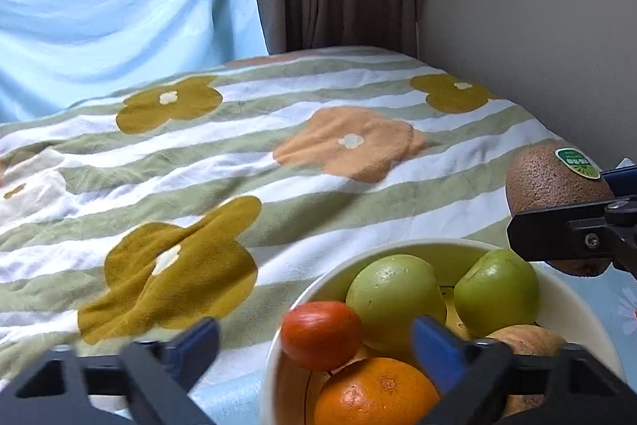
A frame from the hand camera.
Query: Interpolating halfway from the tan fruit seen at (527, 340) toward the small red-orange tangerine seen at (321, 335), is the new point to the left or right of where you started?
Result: Left
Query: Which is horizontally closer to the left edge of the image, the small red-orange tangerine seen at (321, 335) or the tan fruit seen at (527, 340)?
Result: The small red-orange tangerine
